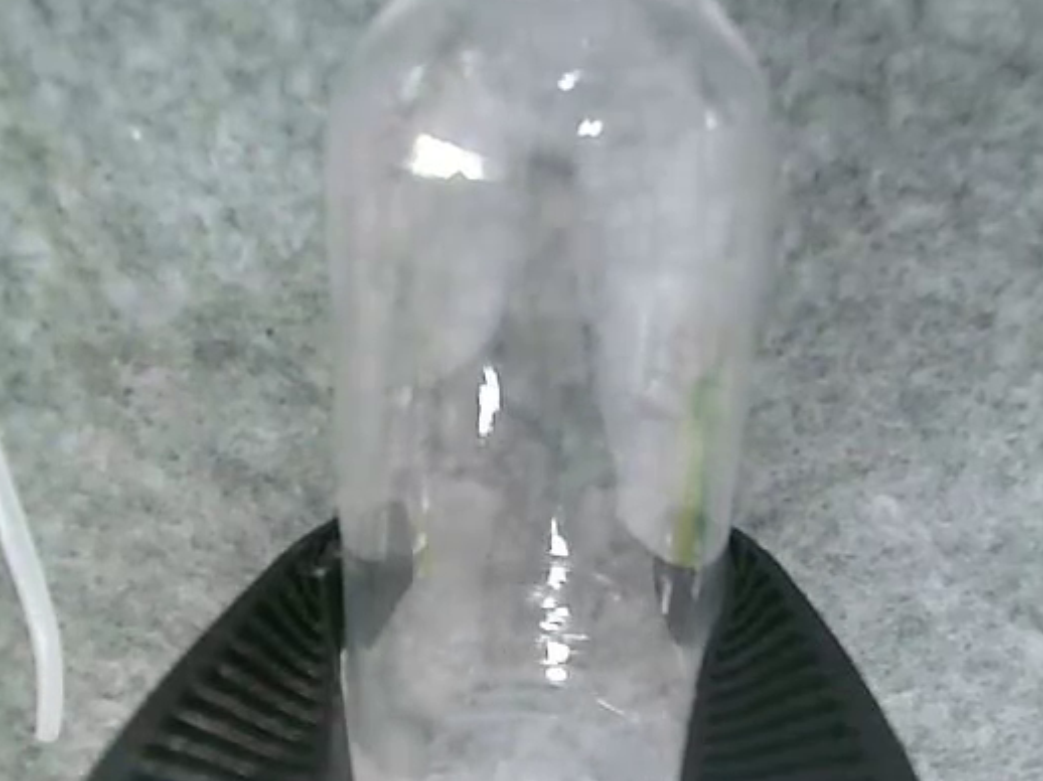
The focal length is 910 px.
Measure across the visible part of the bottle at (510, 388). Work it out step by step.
Actual size: about 5.2 cm
Opposite edges: (337, 388), (743, 388)
Apparent size = 743 - 337 = 406 px
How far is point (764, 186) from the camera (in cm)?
10.9
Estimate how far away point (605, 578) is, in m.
0.119
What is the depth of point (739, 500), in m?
0.126
